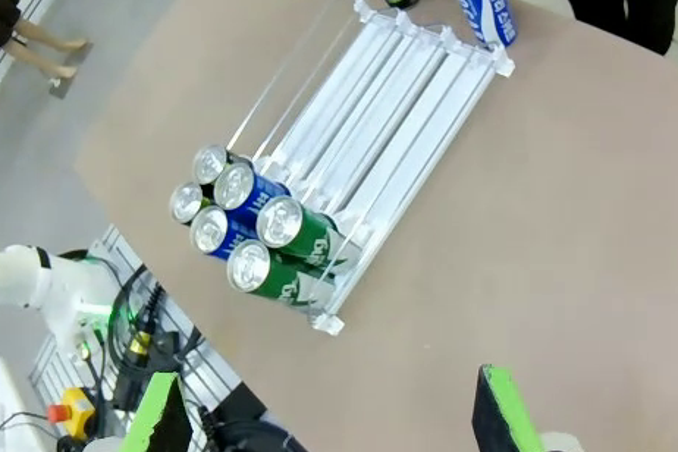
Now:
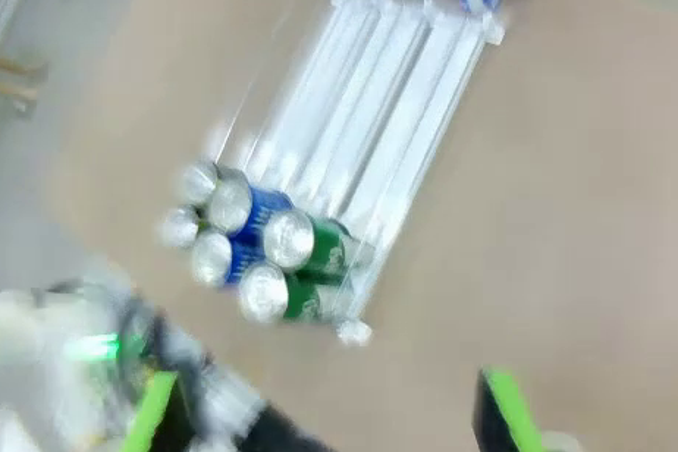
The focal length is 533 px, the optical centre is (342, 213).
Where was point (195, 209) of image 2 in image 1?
[202, 187]
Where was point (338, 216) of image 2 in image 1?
[331, 214]
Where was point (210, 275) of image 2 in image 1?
[204, 247]
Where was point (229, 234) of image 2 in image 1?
[227, 211]
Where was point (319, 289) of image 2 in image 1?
[300, 277]
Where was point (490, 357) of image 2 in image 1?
[454, 367]
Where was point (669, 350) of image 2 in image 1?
[627, 384]
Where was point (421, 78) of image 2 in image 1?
[430, 99]
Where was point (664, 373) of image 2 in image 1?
[618, 406]
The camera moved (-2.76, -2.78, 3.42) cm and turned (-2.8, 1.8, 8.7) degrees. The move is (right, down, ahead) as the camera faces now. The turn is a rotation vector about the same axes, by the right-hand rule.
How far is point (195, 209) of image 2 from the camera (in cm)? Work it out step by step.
In image 1: (202, 187)
Lens distortion: small
Corrected for the turn = (202, 187) rotated by (2.8, -1.8, -8.7) degrees = (179, 184)
Shift in y = 184 − 209 = -25 px
Pixels from centre = 184 − 213 = -29 px
Depth = (focal length × move down − pixels from centre × move ahead) / shift = (533 × (-2.78) − (-29) × 3.42) / (-25) = (-1481.74 − (-99.18)) / (-25) = -1382.56 / (-25) = 55.3 cm
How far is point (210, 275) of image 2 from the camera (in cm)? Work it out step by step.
In image 1: (204, 247)
Lens distortion: small
Corrected for the turn = (204, 247) rotated by (2.8, -1.8, -8.7) degrees = (191, 243)
Shift in y = 243 − 275 = -32 px
Pixels from centre = 243 − 213 = 30 px
Depth = (focal length × move down − pixels from centre × move ahead) / shift = (533 × (-2.78) − 30 × 3.42) / (-32) = (-1481.74 − 102.6) / (-32) = -1584.34 / (-32) = 49.5 cm
